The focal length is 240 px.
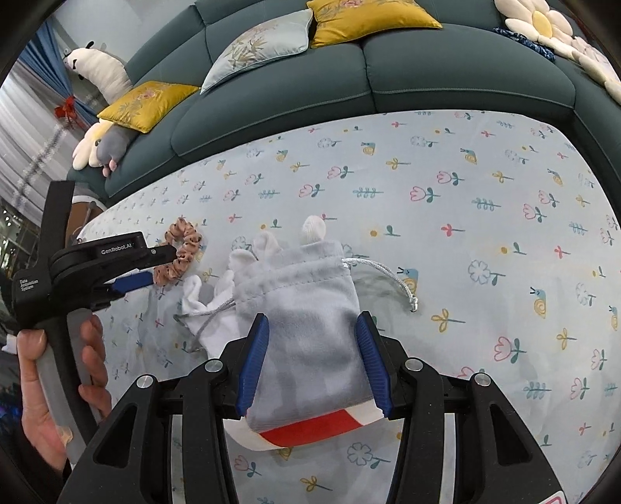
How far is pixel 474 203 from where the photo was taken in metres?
0.15

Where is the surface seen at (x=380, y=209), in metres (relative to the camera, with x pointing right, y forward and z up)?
(0.052, 0.176, 0.039)

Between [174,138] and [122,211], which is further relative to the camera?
[174,138]

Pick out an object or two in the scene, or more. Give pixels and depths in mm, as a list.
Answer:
- pouch [306,306]: 117 mm

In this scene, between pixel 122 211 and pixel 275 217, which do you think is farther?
pixel 122 211

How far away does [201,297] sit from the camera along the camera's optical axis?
0.20m

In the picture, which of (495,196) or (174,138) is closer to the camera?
(495,196)

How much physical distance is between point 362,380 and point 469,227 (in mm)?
127

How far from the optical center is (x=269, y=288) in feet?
0.42

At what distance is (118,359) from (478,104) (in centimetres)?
90.1

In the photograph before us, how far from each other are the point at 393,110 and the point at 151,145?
90.7cm

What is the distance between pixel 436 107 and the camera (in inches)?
18.79

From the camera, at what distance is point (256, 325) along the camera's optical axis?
10.4cm

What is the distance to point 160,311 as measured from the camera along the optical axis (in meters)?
0.21

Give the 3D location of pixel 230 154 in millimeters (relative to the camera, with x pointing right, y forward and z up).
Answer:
(-111, 294, 145)

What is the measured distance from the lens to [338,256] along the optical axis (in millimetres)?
129

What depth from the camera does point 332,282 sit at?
0.12 meters

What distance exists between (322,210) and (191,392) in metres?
0.17
